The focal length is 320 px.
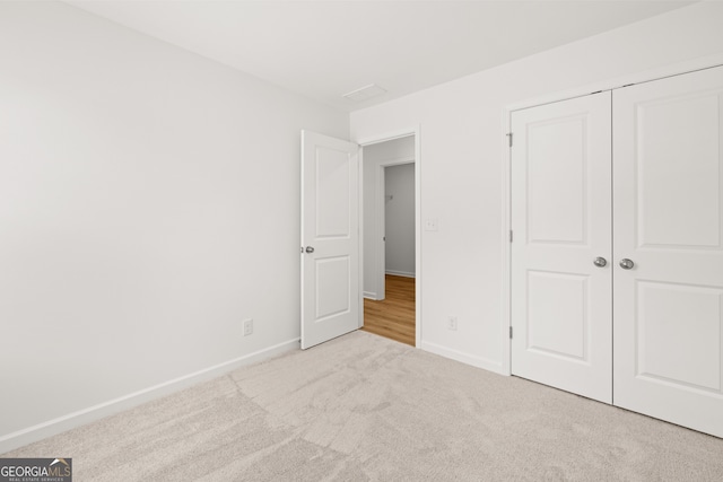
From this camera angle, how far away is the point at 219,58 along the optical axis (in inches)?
97.8

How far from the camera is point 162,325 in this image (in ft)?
7.42

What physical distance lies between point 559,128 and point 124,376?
3.46 meters

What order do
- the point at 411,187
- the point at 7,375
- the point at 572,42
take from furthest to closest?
the point at 411,187
the point at 572,42
the point at 7,375

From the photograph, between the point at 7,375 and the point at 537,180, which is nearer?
the point at 7,375

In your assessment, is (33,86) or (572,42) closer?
(33,86)

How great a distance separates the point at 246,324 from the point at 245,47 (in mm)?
2195

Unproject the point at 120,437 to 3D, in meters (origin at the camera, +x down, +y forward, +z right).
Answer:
(1.13, 1.82, -1.38)

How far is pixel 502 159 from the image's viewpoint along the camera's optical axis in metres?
2.53

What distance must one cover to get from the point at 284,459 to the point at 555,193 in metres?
2.44

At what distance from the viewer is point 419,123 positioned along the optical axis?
3055 mm

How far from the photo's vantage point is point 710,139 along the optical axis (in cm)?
180

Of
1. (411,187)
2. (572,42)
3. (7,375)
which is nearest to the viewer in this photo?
(7,375)

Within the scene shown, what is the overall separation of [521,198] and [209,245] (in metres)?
2.48

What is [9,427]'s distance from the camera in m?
1.71

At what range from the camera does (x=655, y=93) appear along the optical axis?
1937 mm

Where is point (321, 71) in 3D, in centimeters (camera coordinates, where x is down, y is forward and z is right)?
(-143, 267, -34)

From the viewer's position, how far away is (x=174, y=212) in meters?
2.32

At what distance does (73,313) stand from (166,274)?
0.53m

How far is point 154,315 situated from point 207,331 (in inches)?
16.5

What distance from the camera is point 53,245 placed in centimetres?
183

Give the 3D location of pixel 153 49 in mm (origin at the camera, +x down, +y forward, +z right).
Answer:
(-1331, 2193, -1444)

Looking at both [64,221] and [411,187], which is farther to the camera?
[411,187]
